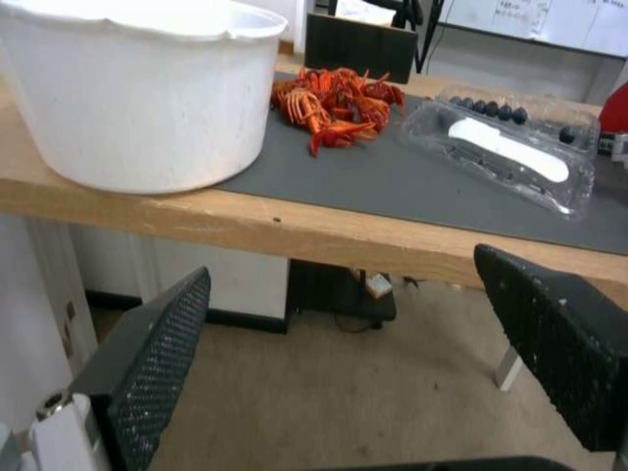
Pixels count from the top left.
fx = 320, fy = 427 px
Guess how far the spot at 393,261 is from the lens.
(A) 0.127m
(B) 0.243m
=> B
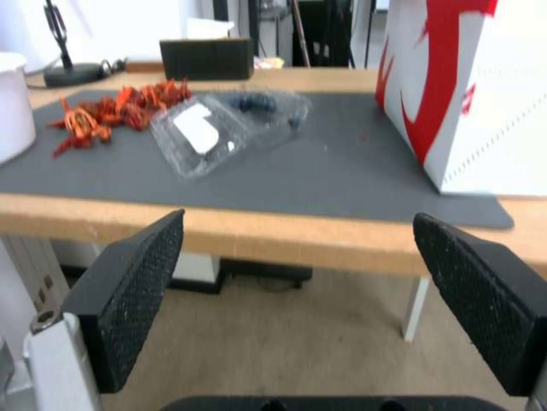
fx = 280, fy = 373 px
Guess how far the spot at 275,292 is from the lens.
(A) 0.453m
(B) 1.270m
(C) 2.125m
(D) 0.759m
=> B
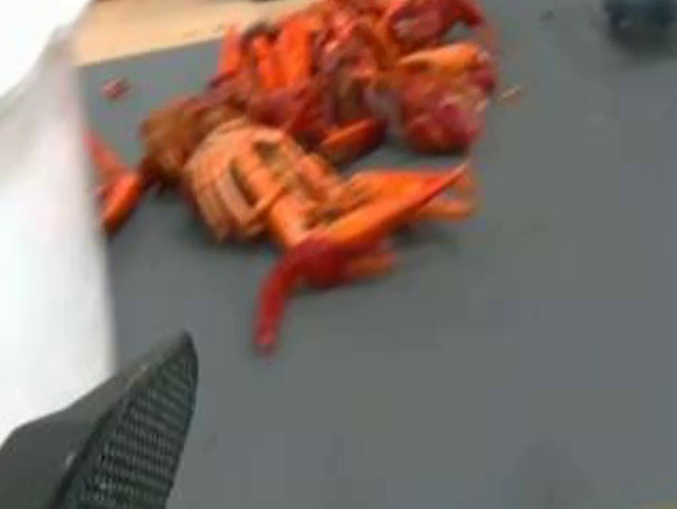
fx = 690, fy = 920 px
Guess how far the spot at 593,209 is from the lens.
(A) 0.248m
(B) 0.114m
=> A
